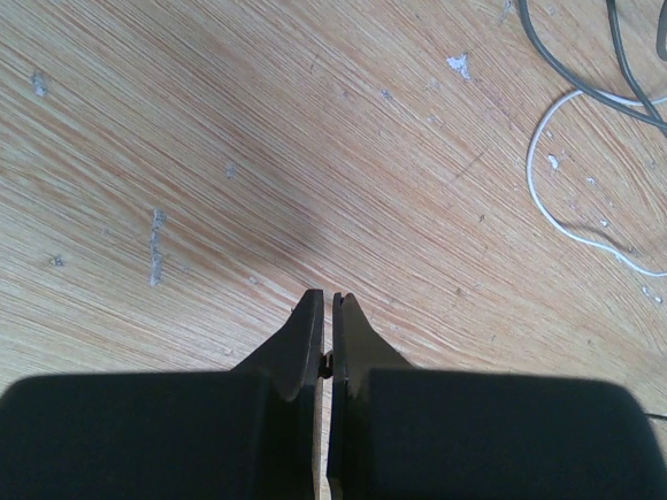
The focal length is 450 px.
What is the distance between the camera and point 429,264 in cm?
18.9

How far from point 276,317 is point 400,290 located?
0.05 metres

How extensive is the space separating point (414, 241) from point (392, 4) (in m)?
0.09

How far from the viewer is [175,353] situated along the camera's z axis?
156 mm

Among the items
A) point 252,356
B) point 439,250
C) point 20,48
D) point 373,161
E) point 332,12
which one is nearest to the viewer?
point 252,356

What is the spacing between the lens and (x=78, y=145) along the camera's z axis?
5.00 inches

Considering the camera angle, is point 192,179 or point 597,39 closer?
point 192,179

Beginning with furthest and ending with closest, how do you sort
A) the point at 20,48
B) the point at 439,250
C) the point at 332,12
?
the point at 439,250
the point at 332,12
the point at 20,48

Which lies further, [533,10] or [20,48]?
[533,10]

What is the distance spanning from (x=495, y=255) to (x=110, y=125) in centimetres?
16.0

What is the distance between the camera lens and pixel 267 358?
3.49 inches

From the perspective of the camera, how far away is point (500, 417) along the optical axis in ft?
0.10

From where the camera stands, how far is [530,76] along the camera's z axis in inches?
7.13

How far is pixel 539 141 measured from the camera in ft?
0.63

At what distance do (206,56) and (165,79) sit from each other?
0.01m

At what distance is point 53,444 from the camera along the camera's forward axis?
31mm

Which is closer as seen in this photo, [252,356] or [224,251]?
[252,356]

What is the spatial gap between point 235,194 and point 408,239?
7.2 centimetres

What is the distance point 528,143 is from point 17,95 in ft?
0.60

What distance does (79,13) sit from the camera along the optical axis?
11.8 centimetres

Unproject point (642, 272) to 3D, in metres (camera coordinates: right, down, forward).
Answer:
(0.172, 0.013, 0.250)

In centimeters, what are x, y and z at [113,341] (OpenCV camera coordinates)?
(-7.3, 3.0, 14.7)

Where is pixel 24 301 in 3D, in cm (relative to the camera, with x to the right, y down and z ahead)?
(-9.3, 1.6, 13.3)
